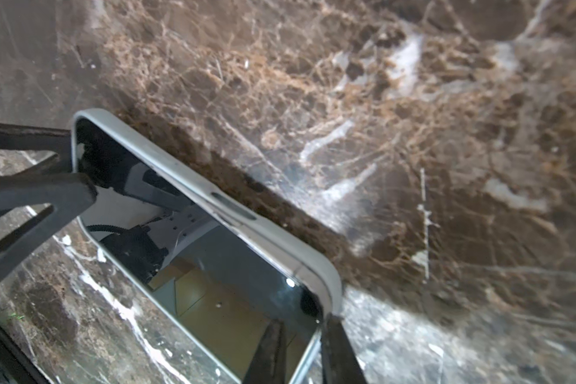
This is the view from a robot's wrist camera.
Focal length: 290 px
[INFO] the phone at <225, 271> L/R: left
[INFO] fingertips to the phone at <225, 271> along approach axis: 37 millimetres
